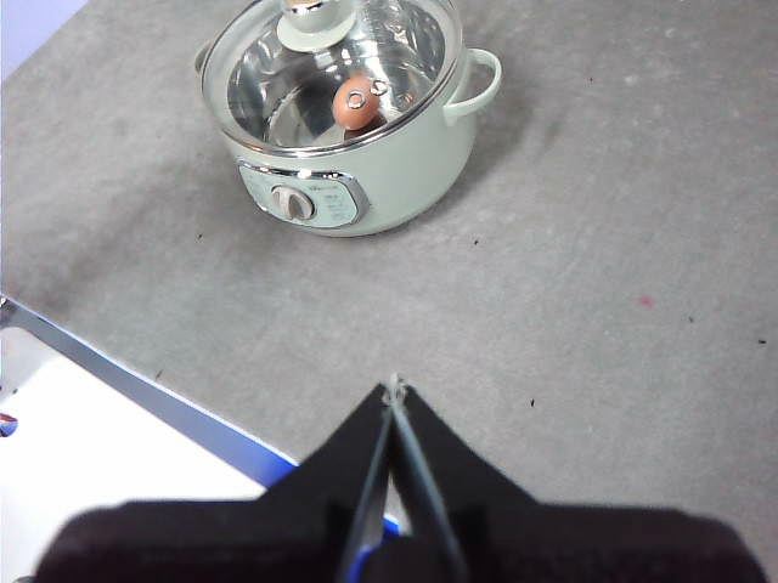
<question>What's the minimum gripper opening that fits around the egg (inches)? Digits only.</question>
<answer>1.6</answer>
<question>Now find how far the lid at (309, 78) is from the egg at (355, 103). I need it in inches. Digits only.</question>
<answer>2.9</answer>
